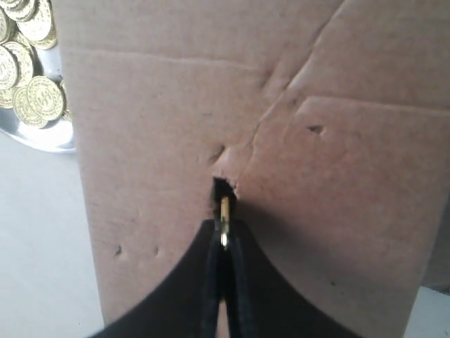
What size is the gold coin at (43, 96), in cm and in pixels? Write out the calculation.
True span ~ 3.5 cm
Edges: (29, 82), (61, 114)
Span in the image = sqrt((61 - 29)**2 + (114 - 82)**2) = 45 px
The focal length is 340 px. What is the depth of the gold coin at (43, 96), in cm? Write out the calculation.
Distance = focal length * true span / span in the image = 340 * 3.5 / 45 = 26.4 cm
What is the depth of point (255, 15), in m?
0.099
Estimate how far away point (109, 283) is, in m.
0.169
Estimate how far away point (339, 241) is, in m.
0.117
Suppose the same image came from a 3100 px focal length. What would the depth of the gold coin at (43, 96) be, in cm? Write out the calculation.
Distance = focal length * true span / span in the image = 3100 * 3.5 / 45 = 241.1 cm
